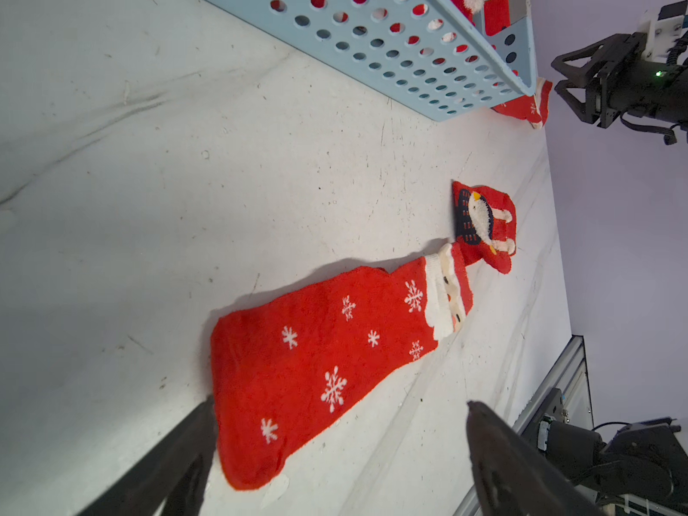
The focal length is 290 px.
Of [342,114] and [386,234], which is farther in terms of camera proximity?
[386,234]

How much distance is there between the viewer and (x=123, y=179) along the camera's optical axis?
0.407ft

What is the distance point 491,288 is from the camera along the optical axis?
0.347m

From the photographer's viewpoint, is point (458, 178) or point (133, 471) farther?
point (458, 178)

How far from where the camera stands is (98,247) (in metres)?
0.117

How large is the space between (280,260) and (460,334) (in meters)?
0.211

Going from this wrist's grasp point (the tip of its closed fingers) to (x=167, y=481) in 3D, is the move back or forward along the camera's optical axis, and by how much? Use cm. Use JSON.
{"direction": "back", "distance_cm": 2.8}

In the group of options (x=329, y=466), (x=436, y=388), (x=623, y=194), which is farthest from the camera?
(x=623, y=194)

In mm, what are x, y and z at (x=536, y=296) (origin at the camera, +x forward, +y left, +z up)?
(451, -302, -57)

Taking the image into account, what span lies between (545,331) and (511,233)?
0.201 meters

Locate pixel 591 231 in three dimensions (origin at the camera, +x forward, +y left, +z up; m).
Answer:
(0.564, -0.487, 0.048)

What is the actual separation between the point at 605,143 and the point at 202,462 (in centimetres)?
73.4

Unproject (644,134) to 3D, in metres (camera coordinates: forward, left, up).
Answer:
(0.492, -0.519, 0.200)

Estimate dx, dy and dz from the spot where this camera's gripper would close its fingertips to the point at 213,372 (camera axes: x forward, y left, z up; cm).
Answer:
(4.0, 6.2, -0.1)

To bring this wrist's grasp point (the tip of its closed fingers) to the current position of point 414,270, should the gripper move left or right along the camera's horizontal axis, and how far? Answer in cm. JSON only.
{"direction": "right", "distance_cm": 5.6}

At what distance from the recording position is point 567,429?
379 mm

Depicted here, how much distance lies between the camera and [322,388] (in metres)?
0.175

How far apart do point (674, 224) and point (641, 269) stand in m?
0.086

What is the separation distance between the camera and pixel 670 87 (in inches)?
13.94

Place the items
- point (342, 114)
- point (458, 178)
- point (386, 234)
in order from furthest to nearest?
point (458, 178) > point (386, 234) > point (342, 114)

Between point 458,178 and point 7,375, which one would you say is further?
point 458,178

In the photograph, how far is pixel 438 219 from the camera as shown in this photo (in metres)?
0.282

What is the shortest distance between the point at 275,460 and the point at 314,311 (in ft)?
0.242

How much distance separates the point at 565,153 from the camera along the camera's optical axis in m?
0.574

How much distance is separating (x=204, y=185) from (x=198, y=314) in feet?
0.193

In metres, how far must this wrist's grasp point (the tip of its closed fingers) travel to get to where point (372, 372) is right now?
0.111

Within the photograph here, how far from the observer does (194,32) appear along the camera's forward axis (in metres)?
0.146
